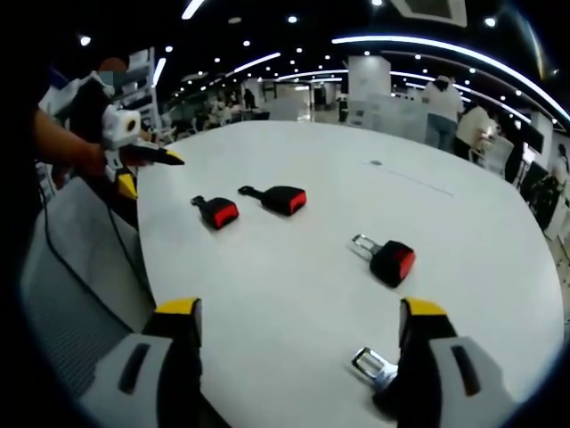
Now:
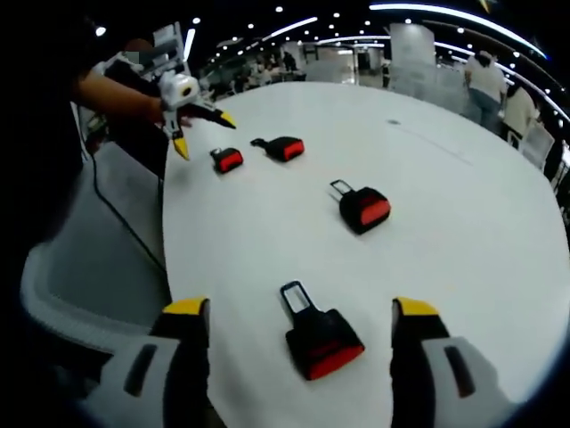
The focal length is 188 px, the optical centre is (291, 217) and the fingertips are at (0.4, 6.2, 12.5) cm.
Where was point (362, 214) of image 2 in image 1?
[400, 269]
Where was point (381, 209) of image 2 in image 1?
[411, 261]
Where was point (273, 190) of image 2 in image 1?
[287, 249]
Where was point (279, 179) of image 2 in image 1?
[287, 235]
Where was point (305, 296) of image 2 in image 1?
[377, 361]
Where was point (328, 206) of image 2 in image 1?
[354, 262]
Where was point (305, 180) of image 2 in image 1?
[317, 235]
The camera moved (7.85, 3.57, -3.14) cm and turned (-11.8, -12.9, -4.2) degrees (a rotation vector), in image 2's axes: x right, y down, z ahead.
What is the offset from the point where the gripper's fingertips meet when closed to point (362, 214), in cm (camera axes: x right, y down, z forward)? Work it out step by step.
Match in image 1: (400, 269)
Lens distortion: too large to triangulate
Depth ≈ 18.5 cm
Right of the camera ≈ 7.5 cm
Down from the camera ≈ -0.3 cm
From the fingertips = (right, down, depth) - fingertips = (7.5, -0.3, 18.5) - (0.4, 6.2, 12.5) = (7.1, -6.5, 6.0) cm
Would closing now pinch that exact spot? no
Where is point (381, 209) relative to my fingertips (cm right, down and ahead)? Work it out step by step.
Match in image 1: (411, 261)
Lens distortion: too large to triangulate
Depth ≈ 18.9 cm
Right of the camera ≈ 9.9 cm
Down from the camera ≈ -0.8 cm
From the fingertips = (right, down, depth) - fingertips = (9.9, -0.8, 18.9) - (0.4, 6.2, 12.5) = (9.5, -7.0, 6.4) cm
Would closing now pinch that exact spot? no
